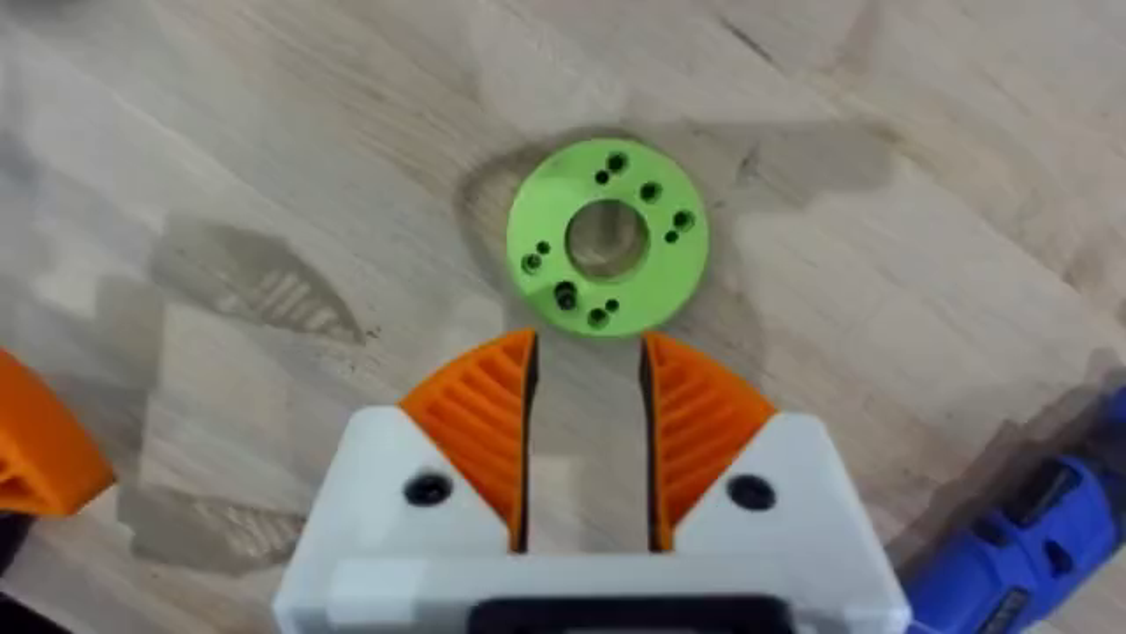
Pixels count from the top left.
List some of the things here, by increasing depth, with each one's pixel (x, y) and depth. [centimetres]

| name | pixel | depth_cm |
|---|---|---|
| green ring | [674, 261] | 28.0 |
| blue power tool | [1003, 573] | 28.5 |

